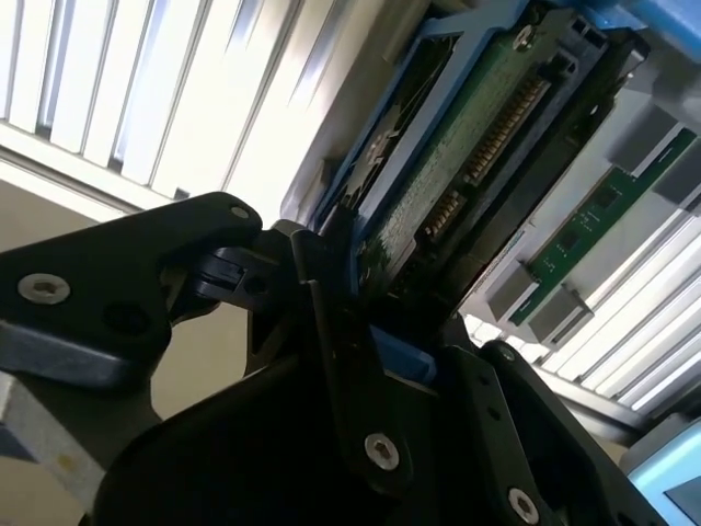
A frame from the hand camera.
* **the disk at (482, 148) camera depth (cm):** 10.6
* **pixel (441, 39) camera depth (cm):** 16.1
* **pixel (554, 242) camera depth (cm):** 26.2
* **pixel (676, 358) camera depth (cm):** 31.7
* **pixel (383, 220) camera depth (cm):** 13.4
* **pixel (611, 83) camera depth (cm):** 9.2
